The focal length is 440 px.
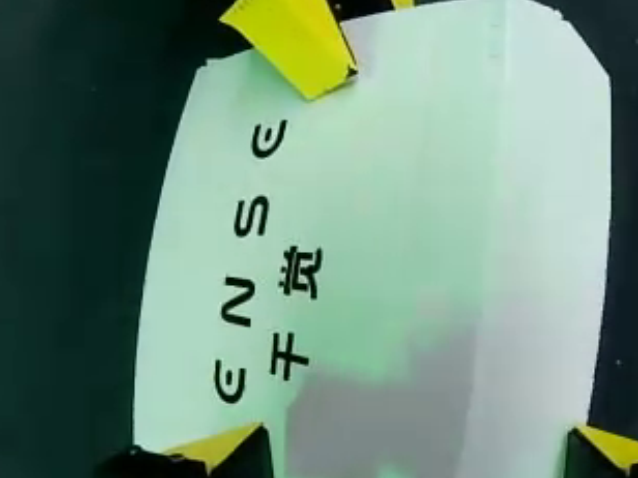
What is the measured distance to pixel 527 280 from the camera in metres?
0.095

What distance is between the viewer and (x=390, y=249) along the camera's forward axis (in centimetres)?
10.4

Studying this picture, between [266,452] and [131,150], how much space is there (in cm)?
19.0

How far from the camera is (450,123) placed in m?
0.104

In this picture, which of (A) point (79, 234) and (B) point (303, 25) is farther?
(A) point (79, 234)

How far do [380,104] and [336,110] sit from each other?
1.5 centimetres

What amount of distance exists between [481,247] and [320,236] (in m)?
0.045

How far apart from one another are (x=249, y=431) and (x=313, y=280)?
0.043 m

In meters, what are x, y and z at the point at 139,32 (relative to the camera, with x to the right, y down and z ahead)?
(-0.126, -0.137, 0.253)

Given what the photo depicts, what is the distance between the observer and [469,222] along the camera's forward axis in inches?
3.67

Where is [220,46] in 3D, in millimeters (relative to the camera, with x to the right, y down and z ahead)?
(-61, -111, 234)

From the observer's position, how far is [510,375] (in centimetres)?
9.0

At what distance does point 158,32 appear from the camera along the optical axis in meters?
0.248

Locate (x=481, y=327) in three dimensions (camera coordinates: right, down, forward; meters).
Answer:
(0.034, 0.019, 0.087)

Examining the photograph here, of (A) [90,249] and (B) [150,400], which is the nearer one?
(B) [150,400]

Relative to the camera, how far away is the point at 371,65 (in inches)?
4.94

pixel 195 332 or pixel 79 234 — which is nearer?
pixel 195 332

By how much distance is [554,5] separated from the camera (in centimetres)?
19.9

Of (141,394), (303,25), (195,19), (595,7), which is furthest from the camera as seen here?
(195,19)

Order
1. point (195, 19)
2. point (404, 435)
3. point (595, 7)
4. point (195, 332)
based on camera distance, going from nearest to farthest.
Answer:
point (404, 435)
point (195, 332)
point (595, 7)
point (195, 19)

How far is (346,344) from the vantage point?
0.106 metres

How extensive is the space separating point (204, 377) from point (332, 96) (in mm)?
99

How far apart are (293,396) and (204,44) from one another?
0.209 meters
